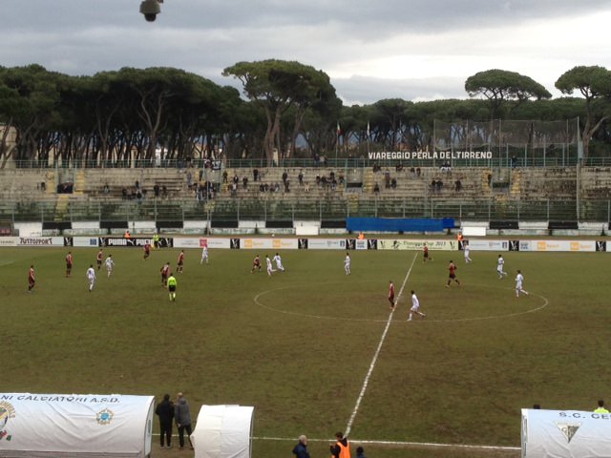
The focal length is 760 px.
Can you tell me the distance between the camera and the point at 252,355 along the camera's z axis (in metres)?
26.9

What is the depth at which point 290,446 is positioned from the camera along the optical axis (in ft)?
59.8

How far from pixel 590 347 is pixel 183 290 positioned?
2311cm

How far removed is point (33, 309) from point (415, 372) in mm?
20537

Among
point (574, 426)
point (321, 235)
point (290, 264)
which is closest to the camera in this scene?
point (574, 426)

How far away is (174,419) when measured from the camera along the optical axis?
20391mm

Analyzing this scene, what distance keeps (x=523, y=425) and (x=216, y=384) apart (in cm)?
1065

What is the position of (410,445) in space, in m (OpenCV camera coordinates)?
(2.54, 5.20, 18.17)

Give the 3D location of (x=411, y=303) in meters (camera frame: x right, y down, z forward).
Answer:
(5.34, 3.76, 37.88)

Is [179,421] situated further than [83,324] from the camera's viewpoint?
No

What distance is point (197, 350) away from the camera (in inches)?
1093

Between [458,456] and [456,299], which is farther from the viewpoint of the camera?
[456,299]

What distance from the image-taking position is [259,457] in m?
17.5

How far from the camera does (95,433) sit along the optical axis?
1558 cm

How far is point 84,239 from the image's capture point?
70.6m

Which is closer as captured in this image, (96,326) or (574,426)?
(574,426)

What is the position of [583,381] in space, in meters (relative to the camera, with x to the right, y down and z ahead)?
(8.54, 4.67, 23.17)

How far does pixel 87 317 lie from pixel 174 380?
12.3 m

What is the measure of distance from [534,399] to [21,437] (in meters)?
13.7

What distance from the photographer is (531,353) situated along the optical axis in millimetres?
26969

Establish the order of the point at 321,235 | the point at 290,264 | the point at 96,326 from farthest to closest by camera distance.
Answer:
the point at 321,235 → the point at 290,264 → the point at 96,326

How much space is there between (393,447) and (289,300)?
21.5 meters

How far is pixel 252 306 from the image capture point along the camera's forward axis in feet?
122
